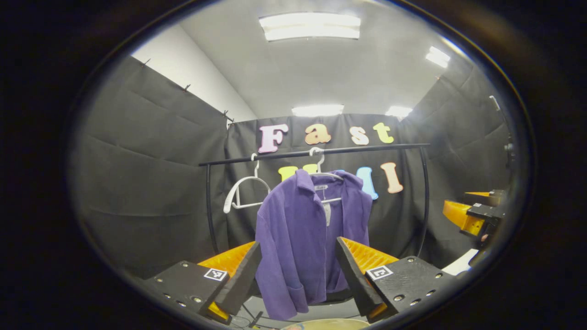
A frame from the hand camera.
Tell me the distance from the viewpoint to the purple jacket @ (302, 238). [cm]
37.4 centimeters.
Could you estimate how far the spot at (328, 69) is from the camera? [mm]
1864 millimeters.
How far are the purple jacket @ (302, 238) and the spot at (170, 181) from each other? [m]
0.921 meters.
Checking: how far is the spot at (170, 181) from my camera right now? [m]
0.723 meters.
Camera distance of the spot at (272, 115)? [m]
3.410 meters.
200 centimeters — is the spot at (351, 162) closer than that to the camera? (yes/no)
Yes.
